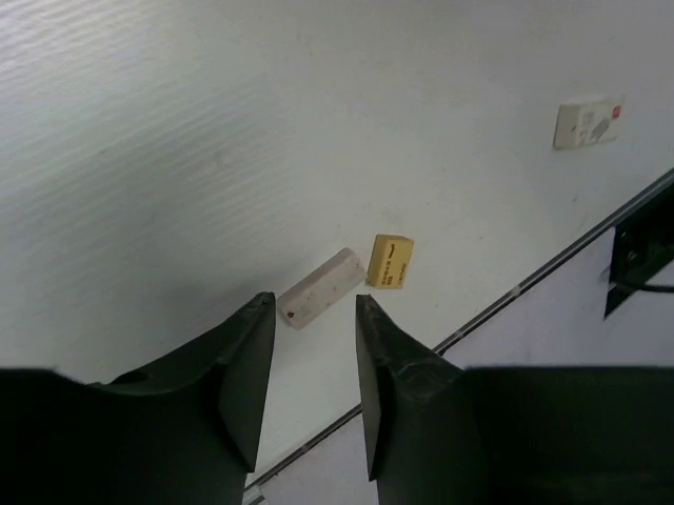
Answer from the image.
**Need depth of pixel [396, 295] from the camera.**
28.3 centimetres from the camera.

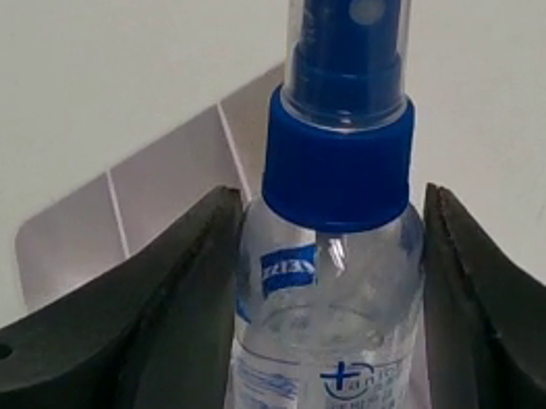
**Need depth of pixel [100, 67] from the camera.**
47.7 centimetres from the camera.

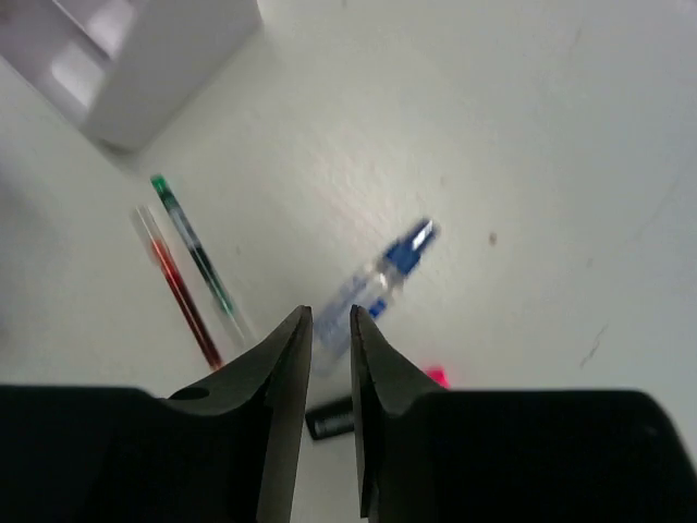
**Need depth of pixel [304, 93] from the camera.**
31.6 centimetres from the camera.

